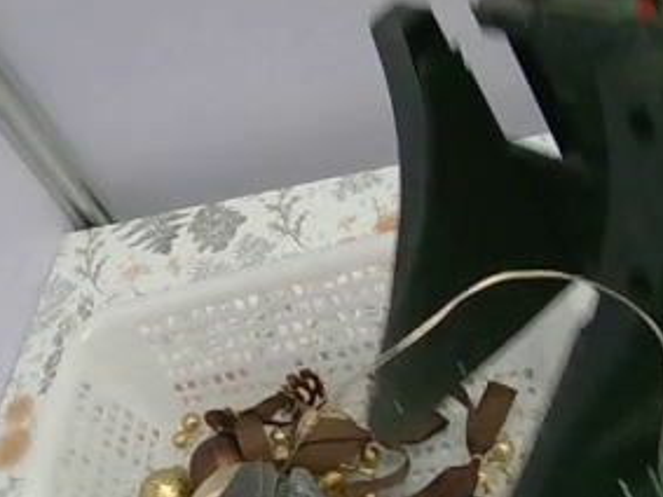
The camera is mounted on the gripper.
The white basket near [130, 392] from the spot at [481, 176], distance? I need it in cm.
Answer:
44.4 cm
Find the real distance, not the image one, between the spot at [614, 329] and the spot at [12, 71]. I need it in cm.
Answer:
74.0 cm
Which is the more faraway one, the spot at [268, 94] or the white basket near [130, 392]?
Answer:
The spot at [268, 94]
Depth estimate for the spot at [481, 176], please. I need it in cm.
Answer:
25.8 cm
